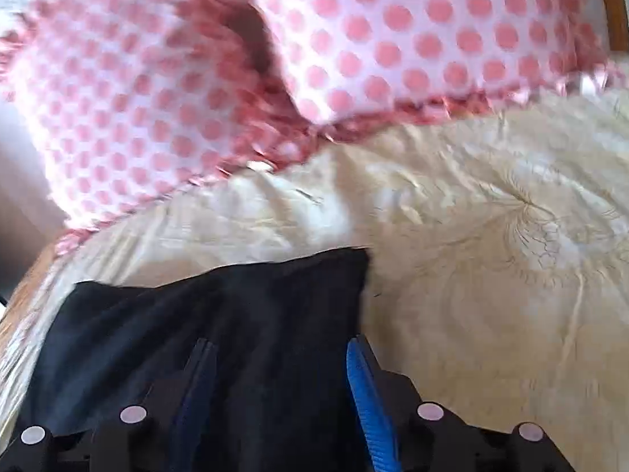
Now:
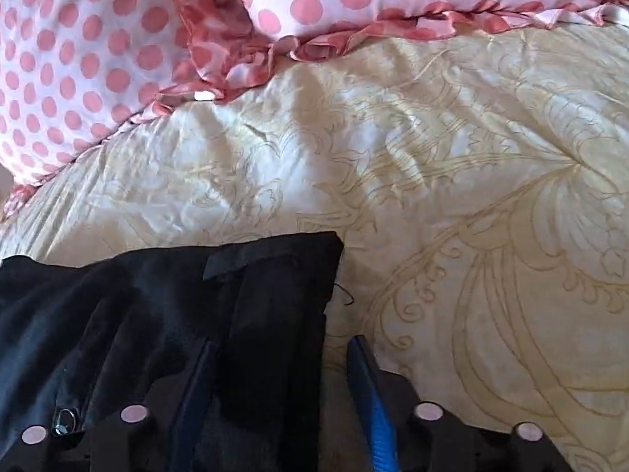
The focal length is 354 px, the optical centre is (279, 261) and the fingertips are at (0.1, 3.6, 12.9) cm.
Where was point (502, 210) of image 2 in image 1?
[473, 237]
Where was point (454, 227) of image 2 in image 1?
[441, 251]
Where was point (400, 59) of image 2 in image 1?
[409, 140]
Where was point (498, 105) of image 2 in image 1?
[475, 172]
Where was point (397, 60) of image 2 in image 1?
[407, 141]
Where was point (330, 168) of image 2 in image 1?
[361, 219]
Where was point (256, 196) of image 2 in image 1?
[309, 239]
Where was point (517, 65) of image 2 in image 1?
[493, 139]
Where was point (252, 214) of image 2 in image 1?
[308, 250]
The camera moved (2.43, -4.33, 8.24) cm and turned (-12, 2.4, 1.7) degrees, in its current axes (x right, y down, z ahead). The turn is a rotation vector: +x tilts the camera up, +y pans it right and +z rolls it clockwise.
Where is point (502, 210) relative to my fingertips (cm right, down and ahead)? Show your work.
Same point in image 1: (473, 237)
Lens distortion: too large to triangulate
Depth by eye ≈ 14.6 cm
Right of the camera ≈ 10.8 cm
Down from the camera ≈ -2.5 cm
From the fingertips = (right, down, depth) − fingertips = (10.8, -2.5, 14.6) − (0.1, 3.6, 12.9) = (10.7, -6.1, 1.7) cm
If I closed now, would that point be between the fingertips? no
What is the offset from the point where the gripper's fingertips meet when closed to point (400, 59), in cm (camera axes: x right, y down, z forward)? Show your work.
Same point in image 1: (409, 140)
Lens distortion: too large to triangulate
Depth by eye ≈ 23.0 cm
Right of the camera ≈ 9.4 cm
Down from the camera ≈ -15.7 cm
From the fingertips = (right, down, depth) − fingertips = (9.4, -15.7, 23.0) − (0.1, 3.6, 12.9) = (9.3, -19.3, 10.1) cm
If I closed now, would that point be between the fingertips? no
